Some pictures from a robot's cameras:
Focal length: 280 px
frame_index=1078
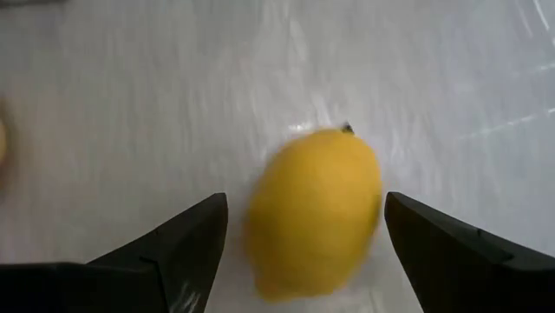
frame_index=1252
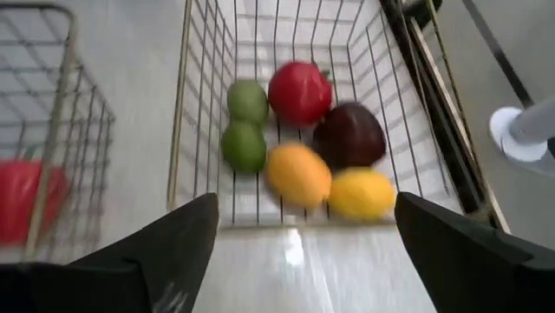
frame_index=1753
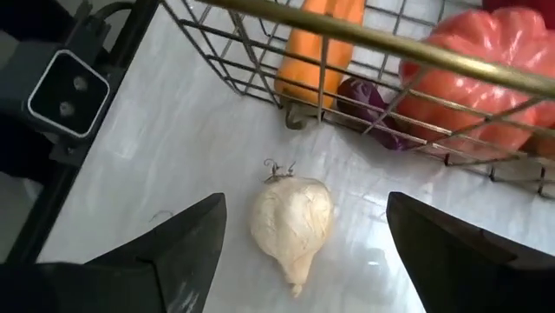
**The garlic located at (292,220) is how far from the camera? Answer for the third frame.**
13.3 centimeters

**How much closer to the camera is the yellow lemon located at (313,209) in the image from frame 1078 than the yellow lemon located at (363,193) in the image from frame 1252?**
15.8 centimeters

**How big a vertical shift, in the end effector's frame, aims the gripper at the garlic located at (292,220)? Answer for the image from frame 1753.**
down: 1.9 centimeters

